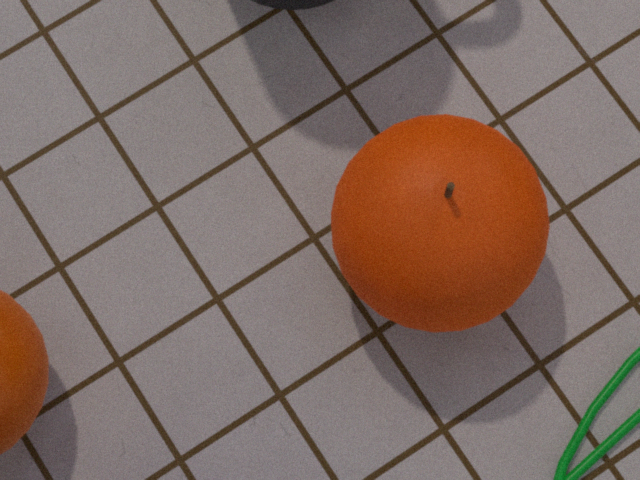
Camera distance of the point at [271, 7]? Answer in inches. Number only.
20.5

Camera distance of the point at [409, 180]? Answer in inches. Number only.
17.0

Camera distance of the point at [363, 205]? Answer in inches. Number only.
17.2

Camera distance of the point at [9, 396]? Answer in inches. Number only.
17.1

